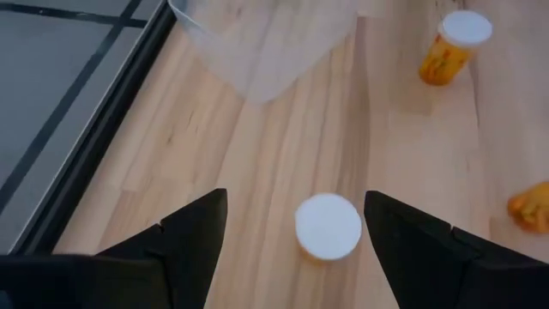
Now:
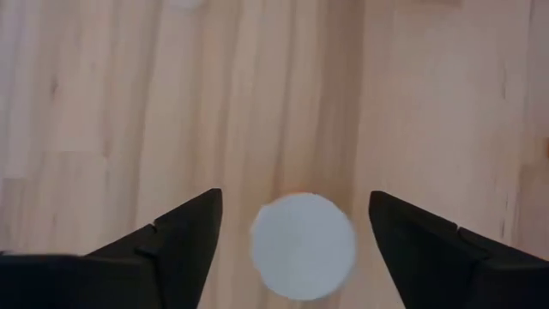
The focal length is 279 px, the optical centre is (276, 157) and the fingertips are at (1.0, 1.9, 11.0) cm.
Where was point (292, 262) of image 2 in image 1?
[321, 233]
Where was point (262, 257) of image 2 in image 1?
[302, 228]
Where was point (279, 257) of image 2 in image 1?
[313, 229]
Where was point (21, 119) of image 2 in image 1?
[144, 156]
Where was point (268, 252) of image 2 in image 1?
[306, 225]
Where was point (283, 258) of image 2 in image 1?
[316, 230]
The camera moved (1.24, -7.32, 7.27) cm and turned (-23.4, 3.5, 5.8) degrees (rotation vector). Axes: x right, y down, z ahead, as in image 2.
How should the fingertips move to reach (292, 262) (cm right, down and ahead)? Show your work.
Match in image 1: (321, 233)
Lens distortion: small
Corrected for the turn = (321, 233) rotated by (23.4, -3.5, -5.8) degrees = (304, 113)
Shift in y = 113 − 262 = -149 px
Pixels from centre = 113 − 157 = -44 px
Depth = (focal length × move down − pixels from centre × move ahead) ÷ shift = (279 × (-7.32) − (-44) × 7.27) ÷ (-149) = (-2042.28 − (-319.88)) ÷ (-149) = -1722.4 ÷ (-149) = 11.6 cm
Right of the camera = (x − centre x) × depth ÷ focal length = (292 − 276) × 11.6 ÷ 279 = 0.7 cm
Down from the camera = (y − centre y) × depth ÷ focal length = (262 − 157) × 11.6 ÷ 279 = 4.4 cm
Offset = (right, down, depth) − fingertips = (0.7, 4.4, 11.6) − (1.0, 1.9, 11.0) = (-0.3, 2.5, 0.6) cm
If I closed now, would that point be between the fingertips? no
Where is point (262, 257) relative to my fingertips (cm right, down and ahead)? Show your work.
Match in image 1: (302, 228)
Lens distortion: small
Corrected for the turn = (302, 228) rotated by (23.4, -3.5, -5.8) degrees = (286, 110)
Shift in y = 110 − 257 = -147 px
Pixels from centre = 110 − 157 = -47 px
Depth = (focal length × move down − pixels from centre × move ahead) ÷ shift = (279 × (-7.32) − (-47) × 7.27) ÷ (-147) = (-2042.28 − (-341.69)) ÷ (-147) = -1700.59 ÷ (-147) = 11.6 cm
Right of the camera = (x − centre x) × depth ÷ focal length = (262 − 276) × 11.6 ÷ 279 = -0.6 cm
Down from the camera = (y − centre y) × depth ÷ focal length = (257 − 157) × 11.6 ÷ 279 = 4.2 cm
Offset = (right, down, depth) − fingertips = (-0.6, 4.2, 11.6) − (1.0, 1.9, 11.0) = (-1.6, 2.3, 0.6) cm
If I closed now, would that point be between the fingertips? no
